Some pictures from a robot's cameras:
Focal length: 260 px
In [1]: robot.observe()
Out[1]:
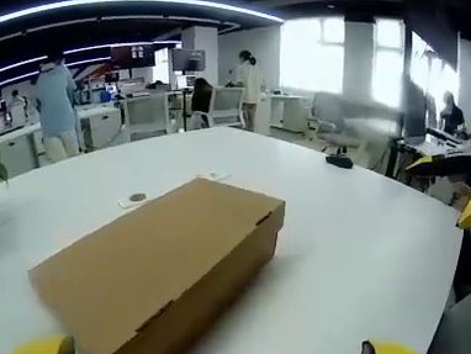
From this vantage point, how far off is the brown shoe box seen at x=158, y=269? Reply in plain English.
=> Roughly 0.2 m from the viewpoint.
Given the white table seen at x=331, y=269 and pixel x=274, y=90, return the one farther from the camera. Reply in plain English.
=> Pixel x=274, y=90.
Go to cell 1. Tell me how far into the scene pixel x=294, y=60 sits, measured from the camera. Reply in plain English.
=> Approximately 5.0 m.
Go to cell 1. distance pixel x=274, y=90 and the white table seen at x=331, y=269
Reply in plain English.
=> roughly 5.3 m
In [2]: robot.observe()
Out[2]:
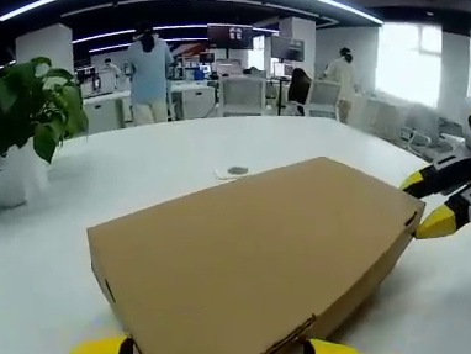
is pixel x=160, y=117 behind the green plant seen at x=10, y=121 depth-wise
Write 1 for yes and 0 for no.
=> 1
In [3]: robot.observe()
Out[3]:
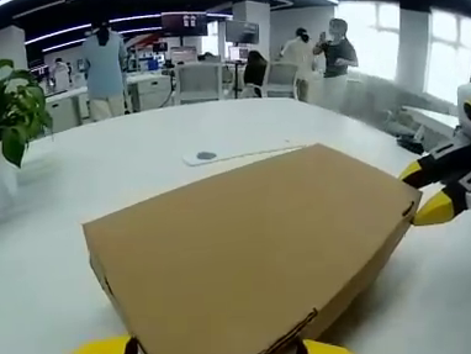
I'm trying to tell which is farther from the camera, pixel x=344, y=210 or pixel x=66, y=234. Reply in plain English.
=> The more distant is pixel x=66, y=234.
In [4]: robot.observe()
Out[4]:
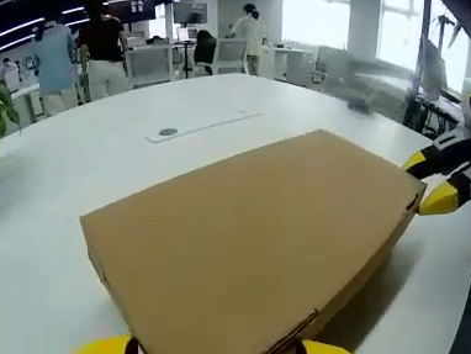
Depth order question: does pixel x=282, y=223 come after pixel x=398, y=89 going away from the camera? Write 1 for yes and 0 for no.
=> 0
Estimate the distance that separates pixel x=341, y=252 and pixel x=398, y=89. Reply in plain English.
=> It comes to 2.2 m.
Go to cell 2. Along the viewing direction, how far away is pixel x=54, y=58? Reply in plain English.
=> Maybe 4.0 m.
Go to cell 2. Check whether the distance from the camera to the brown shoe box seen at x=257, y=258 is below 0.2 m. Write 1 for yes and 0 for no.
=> 1
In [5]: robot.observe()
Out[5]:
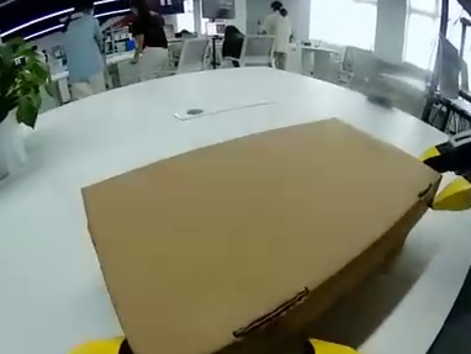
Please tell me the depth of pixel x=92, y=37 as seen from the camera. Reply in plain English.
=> About 2.0 m.
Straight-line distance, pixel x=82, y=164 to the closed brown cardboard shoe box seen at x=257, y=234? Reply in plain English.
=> Roughly 0.4 m in a straight line.
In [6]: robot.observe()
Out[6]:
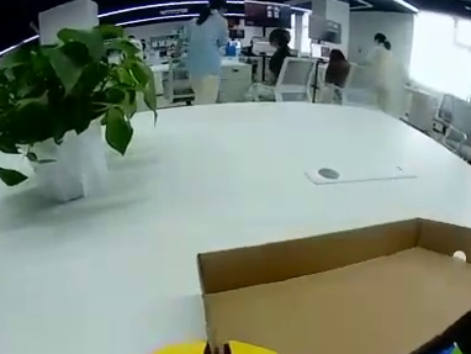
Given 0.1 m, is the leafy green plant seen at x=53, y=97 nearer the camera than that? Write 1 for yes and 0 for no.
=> 0
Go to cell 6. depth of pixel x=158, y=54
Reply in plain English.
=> About 4.8 m from the camera.
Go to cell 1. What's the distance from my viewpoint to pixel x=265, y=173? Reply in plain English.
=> 0.7 m or so.
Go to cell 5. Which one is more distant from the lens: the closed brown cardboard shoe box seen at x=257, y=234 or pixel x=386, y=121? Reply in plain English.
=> Pixel x=386, y=121 is farther.
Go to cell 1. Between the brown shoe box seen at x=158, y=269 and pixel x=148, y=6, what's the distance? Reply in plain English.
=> approx 5.3 m
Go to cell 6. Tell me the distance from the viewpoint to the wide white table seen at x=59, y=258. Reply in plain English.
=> Estimated at 0.3 m.
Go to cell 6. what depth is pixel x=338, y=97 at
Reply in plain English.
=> Somewhere near 2.8 m.
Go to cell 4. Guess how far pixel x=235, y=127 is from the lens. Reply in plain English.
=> That's 0.6 m.
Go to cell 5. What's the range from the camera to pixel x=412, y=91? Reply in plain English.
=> About 1.7 m.
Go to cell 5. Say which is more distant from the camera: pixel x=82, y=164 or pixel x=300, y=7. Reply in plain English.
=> Farther: pixel x=300, y=7
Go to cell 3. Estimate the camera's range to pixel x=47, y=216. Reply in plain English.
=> Roughly 0.3 m from the viewpoint.
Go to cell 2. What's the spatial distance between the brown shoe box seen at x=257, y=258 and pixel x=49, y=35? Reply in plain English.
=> About 6.1 m, straight-line.
